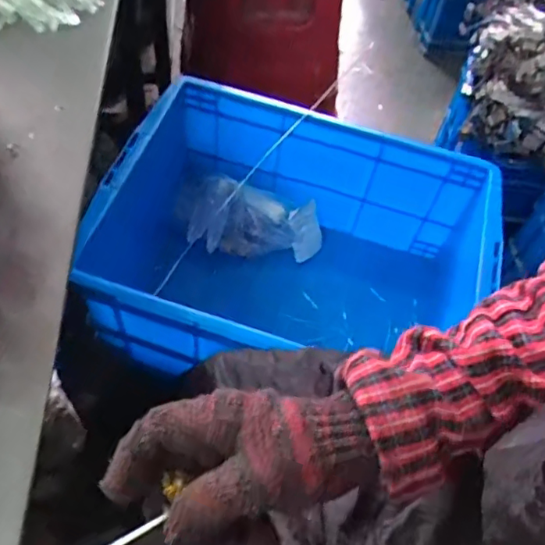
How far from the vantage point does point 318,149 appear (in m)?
0.929

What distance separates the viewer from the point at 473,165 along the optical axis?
869 mm

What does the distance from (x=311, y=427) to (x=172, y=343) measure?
508 mm

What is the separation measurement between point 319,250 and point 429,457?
721 millimetres

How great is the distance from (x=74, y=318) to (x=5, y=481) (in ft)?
1.607

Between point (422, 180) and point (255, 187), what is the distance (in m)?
0.290

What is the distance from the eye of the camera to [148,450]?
300 mm

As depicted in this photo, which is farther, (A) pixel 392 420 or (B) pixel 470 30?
(B) pixel 470 30

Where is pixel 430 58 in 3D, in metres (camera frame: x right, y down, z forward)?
(0.543, -0.733, 1.872)

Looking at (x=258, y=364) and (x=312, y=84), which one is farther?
(x=312, y=84)

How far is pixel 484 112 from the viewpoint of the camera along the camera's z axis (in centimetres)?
128.5

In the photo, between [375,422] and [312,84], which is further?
[312,84]

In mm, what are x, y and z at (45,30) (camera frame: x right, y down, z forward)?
(-263, -281, 631)

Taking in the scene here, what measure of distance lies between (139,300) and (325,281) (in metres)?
0.426

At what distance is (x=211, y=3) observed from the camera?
4.241 feet

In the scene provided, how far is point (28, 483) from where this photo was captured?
1.217 feet

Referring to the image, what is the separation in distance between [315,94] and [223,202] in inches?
23.45

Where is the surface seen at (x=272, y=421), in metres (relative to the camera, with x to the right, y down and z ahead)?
(0.000, 0.082, 0.299)

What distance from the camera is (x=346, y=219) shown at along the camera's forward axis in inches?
40.77

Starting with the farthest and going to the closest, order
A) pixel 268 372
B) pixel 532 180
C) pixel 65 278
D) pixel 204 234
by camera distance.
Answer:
1. pixel 532 180
2. pixel 204 234
3. pixel 268 372
4. pixel 65 278

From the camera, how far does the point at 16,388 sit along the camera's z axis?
399mm

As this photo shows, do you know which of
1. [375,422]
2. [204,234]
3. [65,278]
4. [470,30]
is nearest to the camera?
[375,422]

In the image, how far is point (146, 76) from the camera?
1.455 meters
